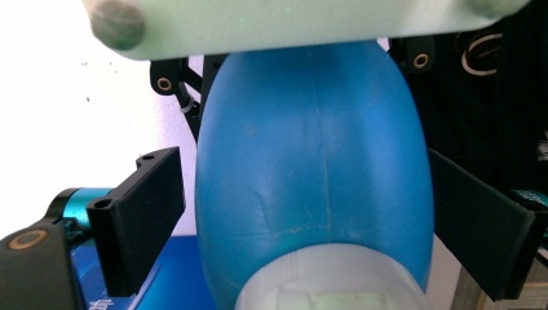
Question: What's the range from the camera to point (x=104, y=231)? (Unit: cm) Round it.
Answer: 6cm from the camera.

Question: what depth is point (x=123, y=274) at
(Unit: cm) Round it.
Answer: 7cm.

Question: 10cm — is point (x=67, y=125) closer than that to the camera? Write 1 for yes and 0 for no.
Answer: 0

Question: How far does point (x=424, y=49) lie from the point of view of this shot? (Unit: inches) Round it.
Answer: Estimated at 4in.

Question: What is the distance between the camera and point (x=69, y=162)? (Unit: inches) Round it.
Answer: Maybe 11in.

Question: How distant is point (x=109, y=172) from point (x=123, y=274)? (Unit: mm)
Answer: It comes to 252mm.

